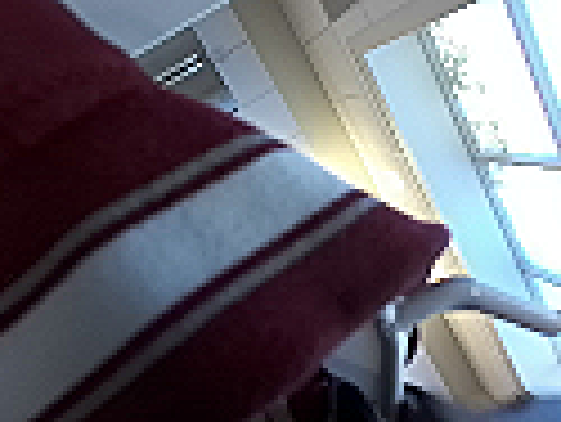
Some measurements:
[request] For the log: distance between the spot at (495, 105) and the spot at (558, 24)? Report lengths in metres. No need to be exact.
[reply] around 0.5 meters
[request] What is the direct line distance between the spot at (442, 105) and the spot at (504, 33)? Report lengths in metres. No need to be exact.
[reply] around 0.5 meters
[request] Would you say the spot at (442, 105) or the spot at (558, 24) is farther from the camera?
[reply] the spot at (442, 105)
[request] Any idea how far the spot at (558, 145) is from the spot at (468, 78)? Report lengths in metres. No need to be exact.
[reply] around 0.5 meters
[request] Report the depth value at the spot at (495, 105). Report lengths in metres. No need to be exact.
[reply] around 2.0 meters
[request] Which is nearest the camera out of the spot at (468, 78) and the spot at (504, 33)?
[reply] the spot at (504, 33)
